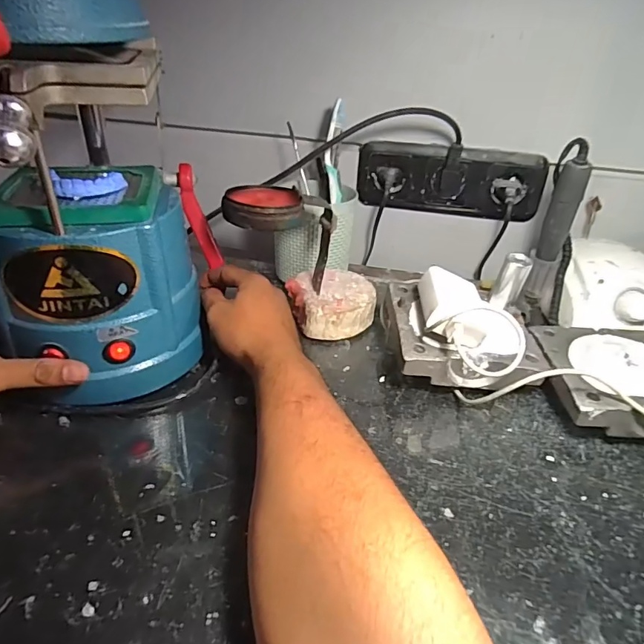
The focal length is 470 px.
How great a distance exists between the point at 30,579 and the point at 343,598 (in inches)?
7.45

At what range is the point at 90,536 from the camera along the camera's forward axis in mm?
286

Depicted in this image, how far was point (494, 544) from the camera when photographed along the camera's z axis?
0.294m

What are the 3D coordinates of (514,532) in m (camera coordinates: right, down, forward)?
(0.124, 0.135, 0.301)

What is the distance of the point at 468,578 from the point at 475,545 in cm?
2.3

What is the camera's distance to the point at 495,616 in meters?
0.258

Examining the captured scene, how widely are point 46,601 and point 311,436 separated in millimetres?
167

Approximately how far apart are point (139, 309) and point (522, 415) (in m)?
0.325

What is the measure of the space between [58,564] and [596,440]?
1.284ft

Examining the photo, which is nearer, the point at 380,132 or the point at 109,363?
the point at 109,363

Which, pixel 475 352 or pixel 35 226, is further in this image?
pixel 475 352

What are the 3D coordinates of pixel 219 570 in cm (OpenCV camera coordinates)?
(-5.9, 14.4, 27.2)

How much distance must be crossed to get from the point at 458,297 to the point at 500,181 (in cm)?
23.1

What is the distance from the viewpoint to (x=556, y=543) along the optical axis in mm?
297

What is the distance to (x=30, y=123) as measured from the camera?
0.247 meters

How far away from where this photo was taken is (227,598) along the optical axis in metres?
0.260

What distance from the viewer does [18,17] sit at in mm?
239

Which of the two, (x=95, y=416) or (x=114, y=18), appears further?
(x=95, y=416)

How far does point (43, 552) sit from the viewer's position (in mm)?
277

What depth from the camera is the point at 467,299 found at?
0.409 m

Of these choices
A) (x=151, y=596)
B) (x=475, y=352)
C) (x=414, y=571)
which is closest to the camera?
(x=414, y=571)

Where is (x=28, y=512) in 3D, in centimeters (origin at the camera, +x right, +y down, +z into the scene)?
(-18.7, 12.1, 29.9)

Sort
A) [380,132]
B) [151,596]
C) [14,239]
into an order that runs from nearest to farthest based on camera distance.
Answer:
[151,596] < [14,239] < [380,132]
